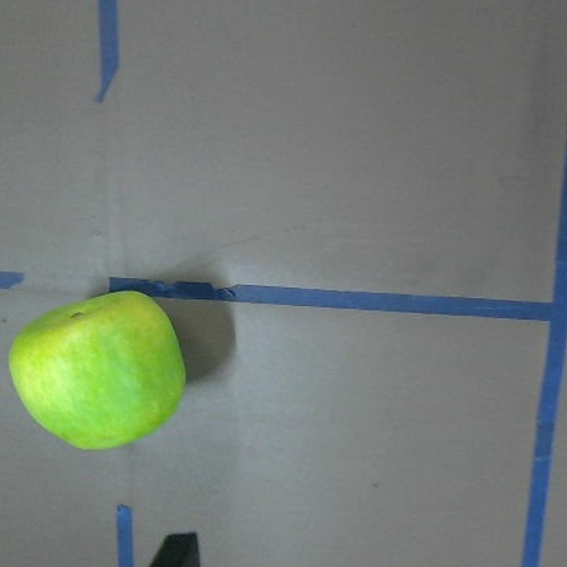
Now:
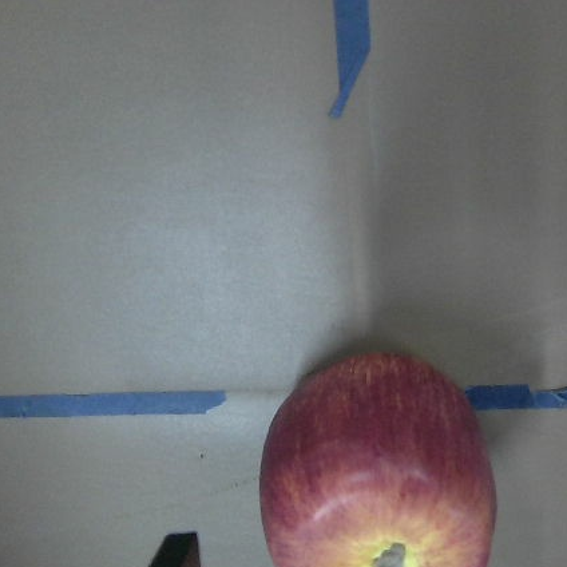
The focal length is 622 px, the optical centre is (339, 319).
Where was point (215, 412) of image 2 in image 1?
[17, 288]
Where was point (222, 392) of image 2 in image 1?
[23, 274]
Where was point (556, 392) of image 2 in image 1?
[228, 289]
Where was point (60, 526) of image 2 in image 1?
out of view
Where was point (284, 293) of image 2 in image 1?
[64, 208]
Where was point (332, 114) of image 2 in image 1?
[97, 100]
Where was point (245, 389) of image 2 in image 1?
[36, 273]
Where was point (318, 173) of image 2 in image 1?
[88, 134]
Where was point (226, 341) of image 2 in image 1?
[26, 238]
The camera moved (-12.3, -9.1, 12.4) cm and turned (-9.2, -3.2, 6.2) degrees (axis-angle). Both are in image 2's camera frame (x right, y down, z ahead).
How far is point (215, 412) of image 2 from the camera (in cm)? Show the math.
In image 1: (17, 288)
Lens distortion: small
Corrected for the turn = (17, 288) rotated by (9.2, 3.2, -6.2) degrees = (48, 222)
Shift in y = 222 - 412 = -190 px
Pixels from centre = 222 - 319 = -97 px
Depth = (focal length × move down - pixels from centre × move ahead) / shift = (622 × (-9.1) - (-97) × 12.4) / (-190) = (-5660.2 - (-1202.8)) / (-190) = -4457.4 / (-190) = 23.5 cm
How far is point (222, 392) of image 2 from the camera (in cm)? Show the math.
In image 1: (23, 274)
Lens distortion: small
Corrected for the turn = (23, 274) rotated by (9.2, 3.2, -6.2) degrees = (51, 207)
Shift in y = 207 - 392 = -185 px
Pixels from centre = 207 - 319 = -112 px
Depth = (focal length × move down - pixels from centre × move ahead) / shift = (622 × (-9.1) - (-112) × 12.4) / (-185) = (-5660.2 - (-1388.8)) / (-185) = -4271.4 / (-185) = 23.1 cm
